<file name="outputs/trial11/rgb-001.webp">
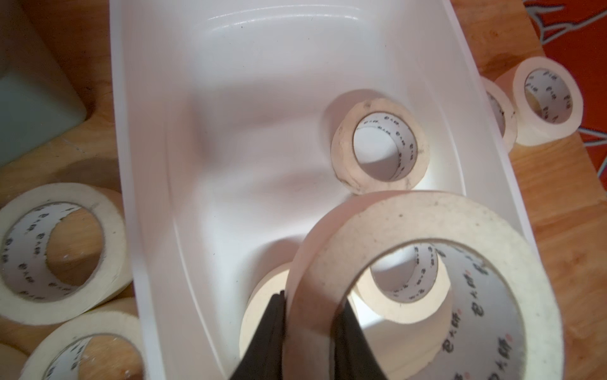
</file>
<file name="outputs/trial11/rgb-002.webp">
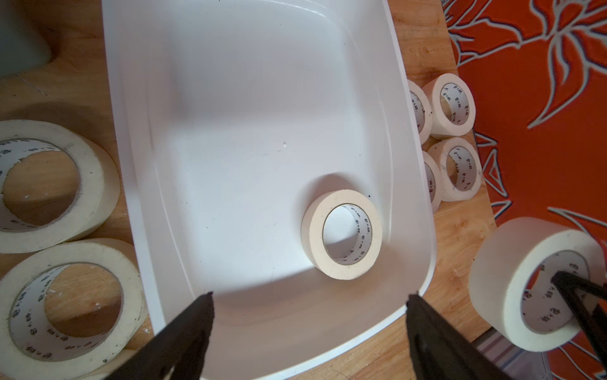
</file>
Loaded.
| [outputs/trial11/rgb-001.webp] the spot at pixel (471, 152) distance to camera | 0.238 m |
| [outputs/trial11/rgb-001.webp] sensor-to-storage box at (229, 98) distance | 0.265 m |
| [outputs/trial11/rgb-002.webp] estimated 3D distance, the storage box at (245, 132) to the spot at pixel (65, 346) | 0.279 m |
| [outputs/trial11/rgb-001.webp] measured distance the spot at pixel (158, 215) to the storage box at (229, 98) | 0.156 m |
